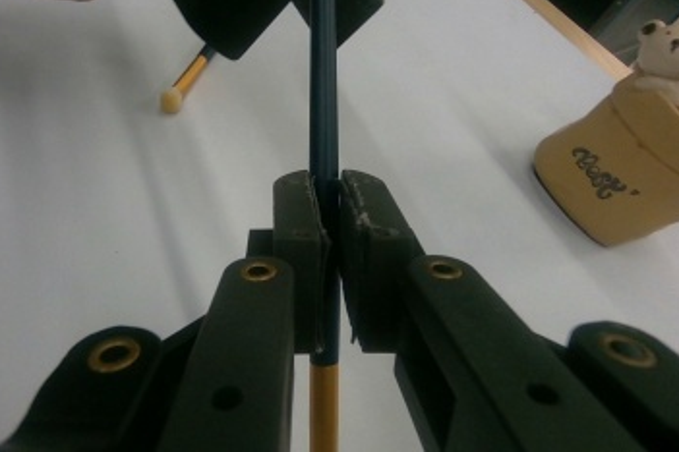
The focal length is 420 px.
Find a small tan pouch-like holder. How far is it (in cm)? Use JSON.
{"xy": [621, 161], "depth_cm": 21.5}
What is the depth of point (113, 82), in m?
0.230
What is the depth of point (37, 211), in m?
0.177
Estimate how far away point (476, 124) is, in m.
0.285
